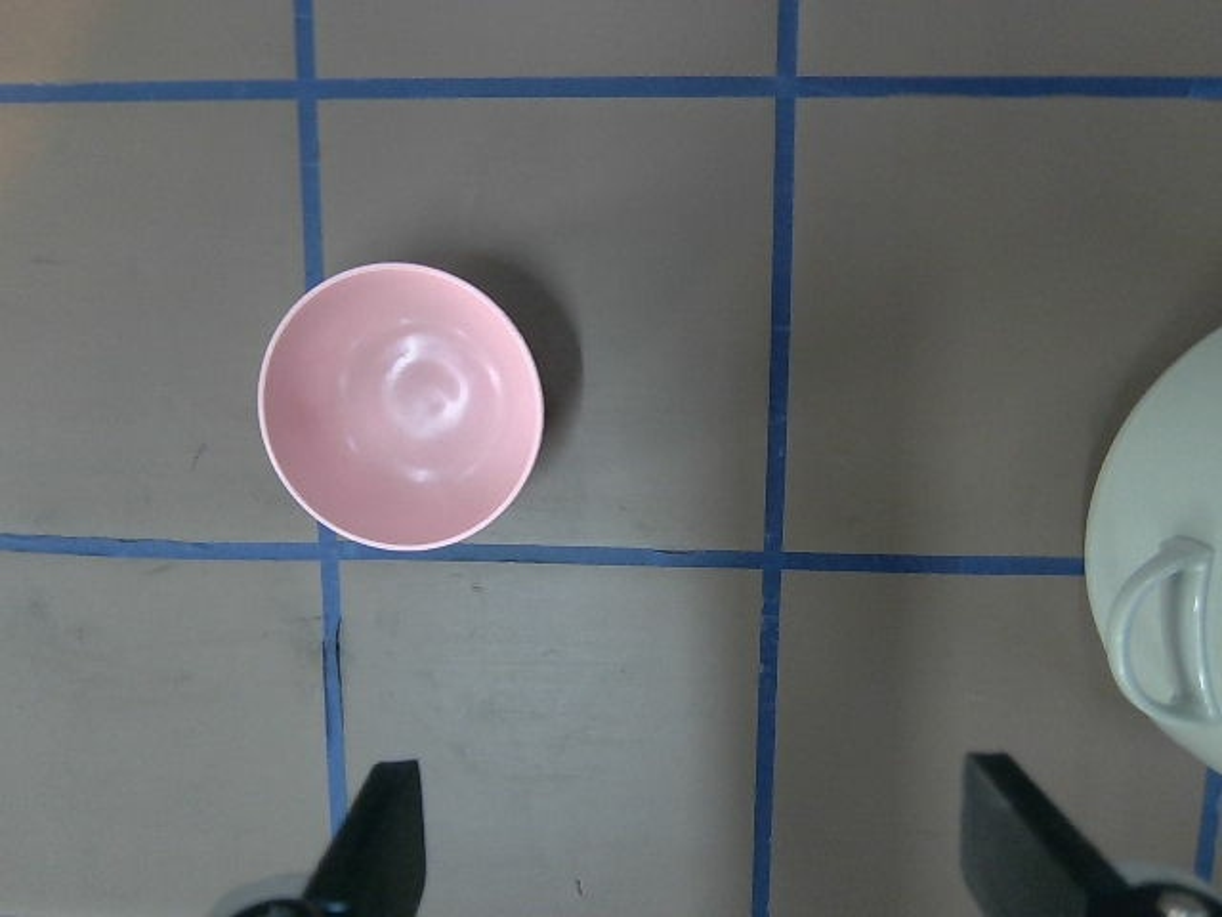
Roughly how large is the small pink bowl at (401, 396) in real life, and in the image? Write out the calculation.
Actual size ≈ 13.3 cm
Edges: (400, 264), (400, 549)
Size in pixels = 549 - 264 = 285 px
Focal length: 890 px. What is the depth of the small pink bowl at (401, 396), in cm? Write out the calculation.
Depth = focal length * actual size / size in pixels = 890 * 13.3 / 285 = 41.5 cm
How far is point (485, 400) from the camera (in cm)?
45.5
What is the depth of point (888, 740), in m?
0.480
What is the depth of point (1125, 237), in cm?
43.6
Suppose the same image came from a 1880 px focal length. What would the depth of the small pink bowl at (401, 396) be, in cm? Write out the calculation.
Depth = focal length * actual size / size in pixels = 1880 * 13.3 / 285 = 87.7 cm
